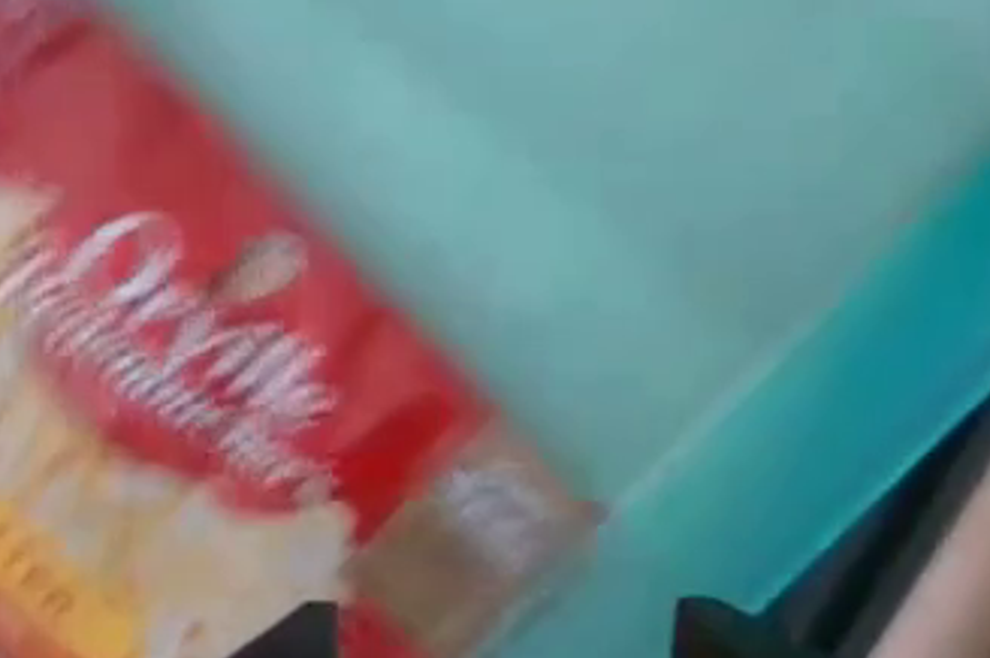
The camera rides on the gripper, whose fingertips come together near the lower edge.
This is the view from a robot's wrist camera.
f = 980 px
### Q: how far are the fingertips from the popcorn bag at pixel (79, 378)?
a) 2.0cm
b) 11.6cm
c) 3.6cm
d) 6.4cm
b

